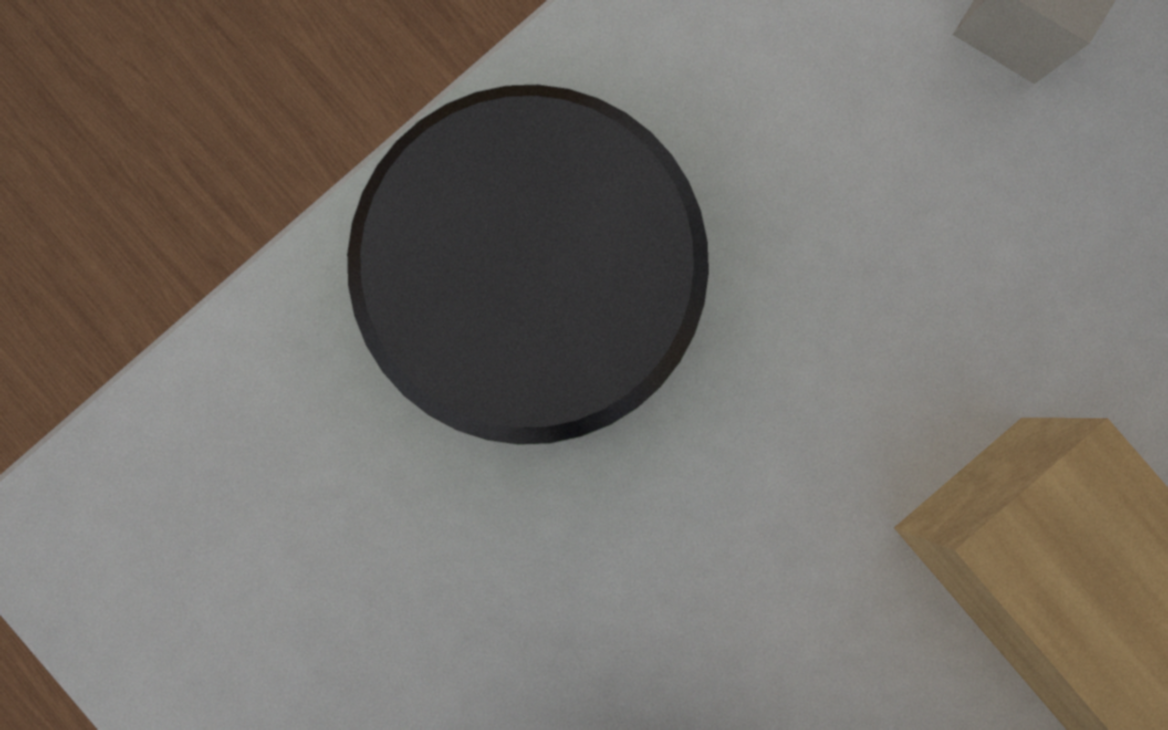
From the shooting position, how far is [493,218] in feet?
0.83

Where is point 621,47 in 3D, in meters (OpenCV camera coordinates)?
(0.010, -0.084, 0.290)

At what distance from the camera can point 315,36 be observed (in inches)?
43.59

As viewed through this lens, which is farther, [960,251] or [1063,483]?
[960,251]

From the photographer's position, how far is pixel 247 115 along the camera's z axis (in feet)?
3.62

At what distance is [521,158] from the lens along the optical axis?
25.3 centimetres

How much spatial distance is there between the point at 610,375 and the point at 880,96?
0.11m

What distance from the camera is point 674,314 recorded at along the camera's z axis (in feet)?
0.83

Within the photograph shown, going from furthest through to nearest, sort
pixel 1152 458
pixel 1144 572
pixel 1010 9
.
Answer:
pixel 1152 458
pixel 1010 9
pixel 1144 572

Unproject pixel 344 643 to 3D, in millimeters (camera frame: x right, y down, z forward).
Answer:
(-62, 72, 283)

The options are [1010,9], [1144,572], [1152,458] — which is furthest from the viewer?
[1152,458]

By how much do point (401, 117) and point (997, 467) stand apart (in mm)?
927

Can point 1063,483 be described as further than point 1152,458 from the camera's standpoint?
No

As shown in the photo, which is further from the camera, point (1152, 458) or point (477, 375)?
point (1152, 458)

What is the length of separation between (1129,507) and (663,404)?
11.1cm

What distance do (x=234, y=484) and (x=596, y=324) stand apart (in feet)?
0.35

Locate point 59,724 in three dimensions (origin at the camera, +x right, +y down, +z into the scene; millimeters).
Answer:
(-516, 354, 1076)

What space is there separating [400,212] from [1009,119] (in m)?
0.16

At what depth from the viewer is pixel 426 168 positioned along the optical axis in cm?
25.3

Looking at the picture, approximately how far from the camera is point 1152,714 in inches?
9.27

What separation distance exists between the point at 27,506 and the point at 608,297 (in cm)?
16.3

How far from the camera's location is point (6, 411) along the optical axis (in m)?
1.09

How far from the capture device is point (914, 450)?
0.936 ft
